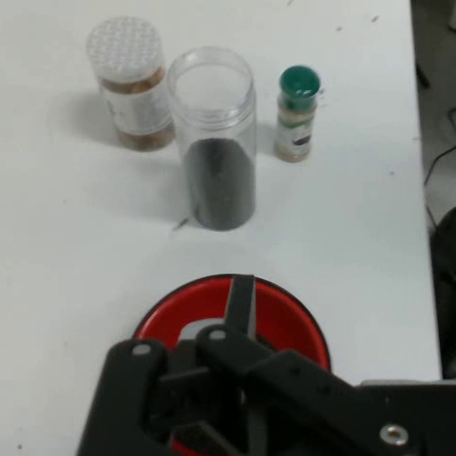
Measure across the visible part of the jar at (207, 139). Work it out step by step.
Physical size ≈ 6.1 cm
Edge pixels: (178, 143), (255, 133)
Apparent size = √((255 − 178)² + (143 − 133)²) = 78 px
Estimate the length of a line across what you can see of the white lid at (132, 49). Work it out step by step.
Physical size ≈ 6.2 cm
Edge pixels: (86, 49), (161, 49)
Apparent size = 161 − 86 = 75 px
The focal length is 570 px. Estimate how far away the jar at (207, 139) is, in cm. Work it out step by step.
Distance = focal length × physical size ÷ apparent size = 570 × 6.1 ÷ 78 = 44.6 cm
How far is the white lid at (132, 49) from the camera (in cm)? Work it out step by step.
Distance = focal length × physical size ÷ apparent size = 570 × 6.2 ÷ 75 = 47.1 cm
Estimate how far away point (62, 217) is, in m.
0.55
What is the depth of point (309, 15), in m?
0.69
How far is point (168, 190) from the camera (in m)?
0.57
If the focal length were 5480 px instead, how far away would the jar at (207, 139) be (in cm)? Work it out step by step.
Distance = focal length × physical size ÷ apparent size = 5480 × 6.1 ÷ 78 = 428.6 cm
